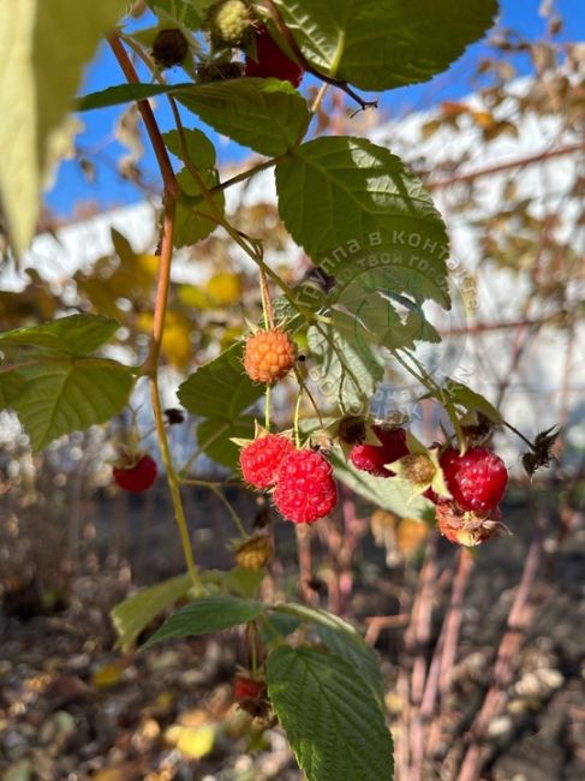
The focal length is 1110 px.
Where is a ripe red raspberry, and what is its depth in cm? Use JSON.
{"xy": [305, 487], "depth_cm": 31.2}
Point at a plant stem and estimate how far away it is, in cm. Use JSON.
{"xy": [162, 304], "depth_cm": 31.3}
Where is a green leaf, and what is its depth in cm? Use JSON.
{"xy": [364, 216], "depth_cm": 31.0}
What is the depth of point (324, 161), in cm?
30.7
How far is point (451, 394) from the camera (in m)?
0.307
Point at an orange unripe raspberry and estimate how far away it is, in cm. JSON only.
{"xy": [268, 356], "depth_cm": 30.2}
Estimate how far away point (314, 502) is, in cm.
31.3
